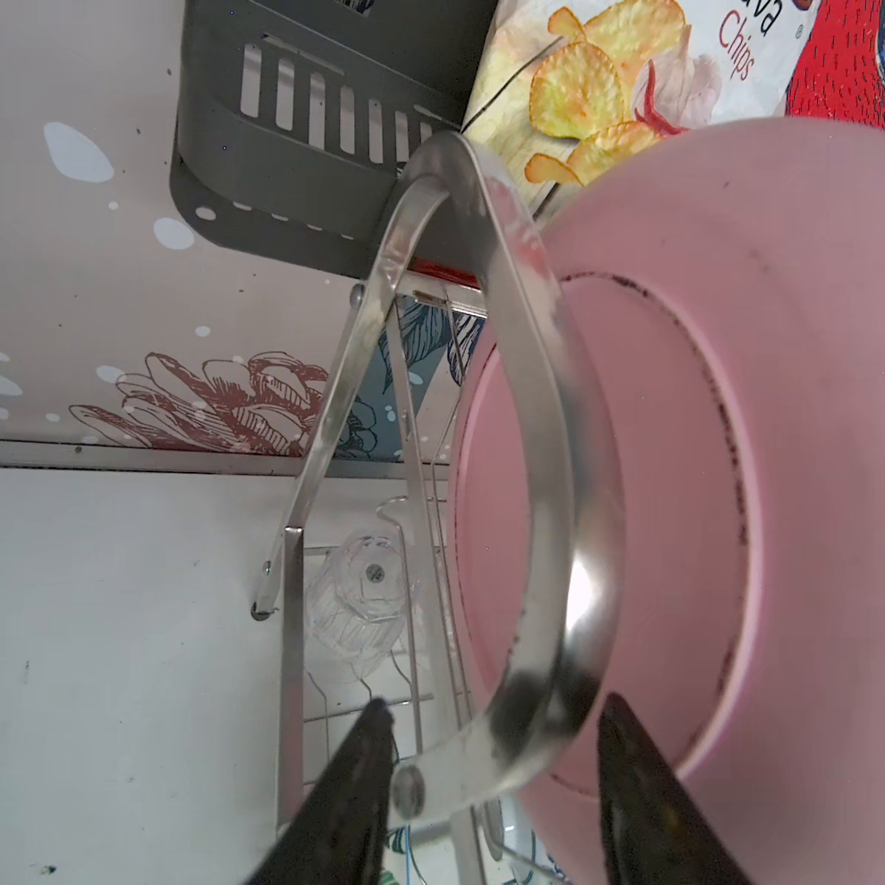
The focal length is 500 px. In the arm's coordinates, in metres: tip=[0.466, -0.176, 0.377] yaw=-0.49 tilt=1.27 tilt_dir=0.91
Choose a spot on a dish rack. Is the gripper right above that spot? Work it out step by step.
Dish rack: at (566, 588)
Going straight down, the gripper lands at: (489, 719)
Error right in the image ~ -0.004 m
Error up in the image ~ 0.009 m
Image right, in the arm's axes = (cos(yaw), sin(yaw)) = (cos(-0.49), sin(-0.49)) = (0.882, -0.471)
Image up, in the arm's axes = (-sin(yaw), cos(yaw)) = (0.471, 0.882)
Move = error right * image right + error up * image up = -0.004 * (0.882, -0.471) + 0.009 * (0.471, 0.882) = (0.001, 0.010) m
Target = tip + move = (0.466, -0.176) + (0.001, 0.010) = (0.467, -0.166) m
Distance to move = sqrt(0.001**2 + 0.010**2) = 0.010 m
Lined up (within 0.02 m)? 0.010 < 0.02, so yes
